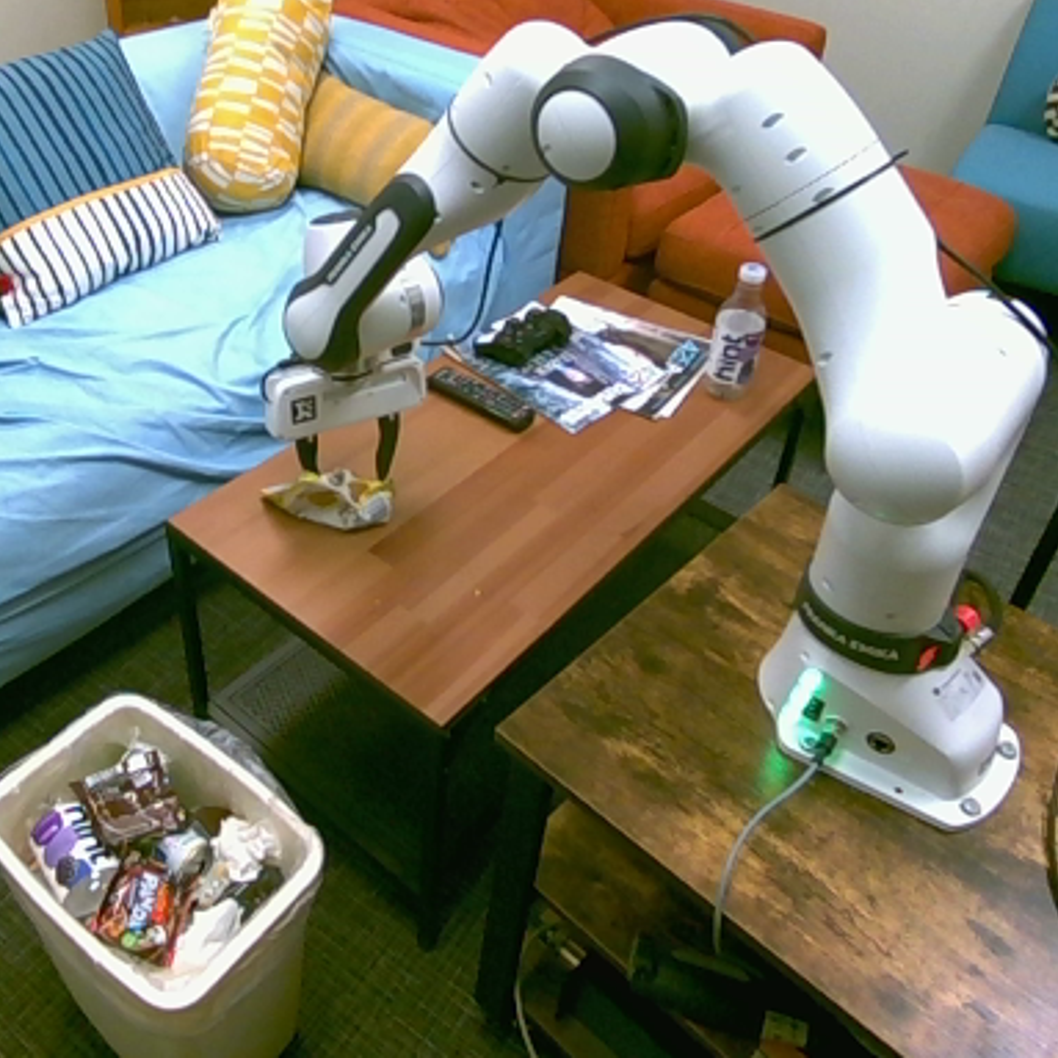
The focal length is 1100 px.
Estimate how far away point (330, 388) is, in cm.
127.5
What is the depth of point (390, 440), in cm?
135.1
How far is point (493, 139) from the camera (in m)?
0.940
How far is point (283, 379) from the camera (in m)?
1.252
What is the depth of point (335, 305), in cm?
107.3
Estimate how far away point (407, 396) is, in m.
1.328
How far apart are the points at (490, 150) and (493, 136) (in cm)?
1.3
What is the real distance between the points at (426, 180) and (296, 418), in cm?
38.3
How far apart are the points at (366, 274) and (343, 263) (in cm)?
2.8
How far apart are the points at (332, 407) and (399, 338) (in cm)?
17.3
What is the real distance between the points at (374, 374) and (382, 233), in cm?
30.6
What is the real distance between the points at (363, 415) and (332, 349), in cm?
22.9
